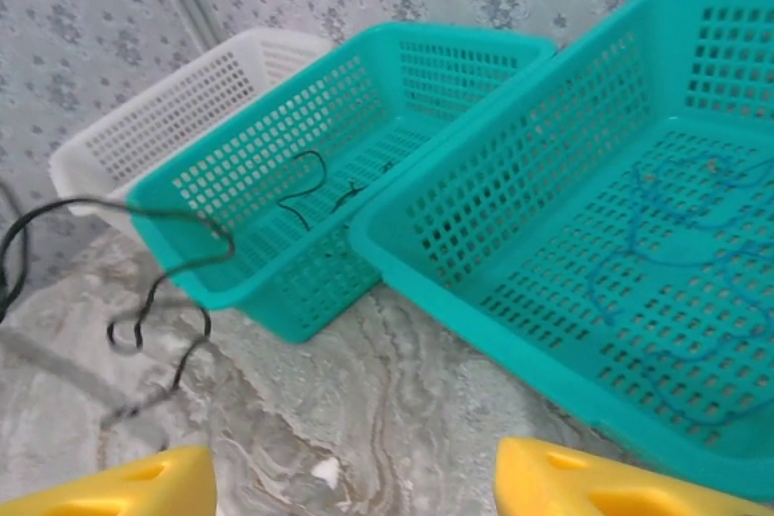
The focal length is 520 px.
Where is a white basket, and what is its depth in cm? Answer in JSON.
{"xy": [127, 143], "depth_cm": 74.1}
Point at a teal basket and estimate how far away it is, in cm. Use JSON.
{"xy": [389, 90], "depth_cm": 61.1}
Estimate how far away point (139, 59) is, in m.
0.763
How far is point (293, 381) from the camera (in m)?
0.409
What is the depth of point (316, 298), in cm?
40.4
